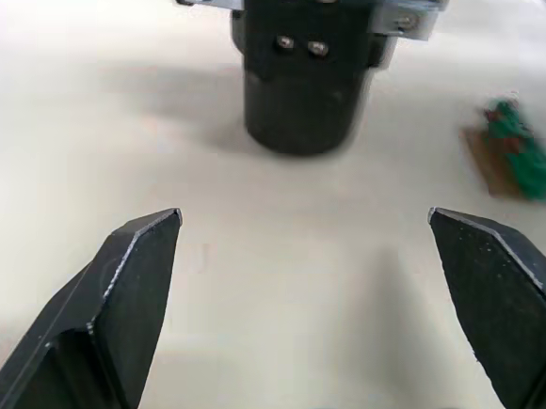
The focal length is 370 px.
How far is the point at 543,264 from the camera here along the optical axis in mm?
66

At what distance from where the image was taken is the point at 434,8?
0.108 m

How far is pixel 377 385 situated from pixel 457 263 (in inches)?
1.45

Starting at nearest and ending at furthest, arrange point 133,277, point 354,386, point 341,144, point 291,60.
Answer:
point 133,277, point 354,386, point 291,60, point 341,144

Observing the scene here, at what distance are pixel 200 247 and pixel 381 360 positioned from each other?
62 mm

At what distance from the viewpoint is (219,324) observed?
0.100 m

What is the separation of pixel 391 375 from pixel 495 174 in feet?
0.327

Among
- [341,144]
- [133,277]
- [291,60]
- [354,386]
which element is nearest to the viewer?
[133,277]

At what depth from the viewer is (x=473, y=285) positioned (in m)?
0.079

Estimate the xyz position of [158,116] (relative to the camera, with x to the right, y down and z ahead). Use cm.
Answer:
(-5.0, -3.8, 16.0)

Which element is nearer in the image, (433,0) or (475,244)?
(475,244)

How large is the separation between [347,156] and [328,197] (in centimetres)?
2.6

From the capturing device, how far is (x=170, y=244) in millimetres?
92

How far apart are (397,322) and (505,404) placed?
38mm

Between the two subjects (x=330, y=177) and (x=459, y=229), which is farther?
(x=330, y=177)

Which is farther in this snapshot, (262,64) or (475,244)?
(262,64)

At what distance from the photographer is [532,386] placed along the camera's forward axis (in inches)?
2.49

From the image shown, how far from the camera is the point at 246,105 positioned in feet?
0.499

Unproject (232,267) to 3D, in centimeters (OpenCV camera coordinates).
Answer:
(-1.3, 1.9, 11.3)

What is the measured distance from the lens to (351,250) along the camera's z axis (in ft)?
0.398

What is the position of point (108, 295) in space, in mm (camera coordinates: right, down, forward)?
(-27, 15, 62)

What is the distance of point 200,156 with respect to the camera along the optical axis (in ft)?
0.482
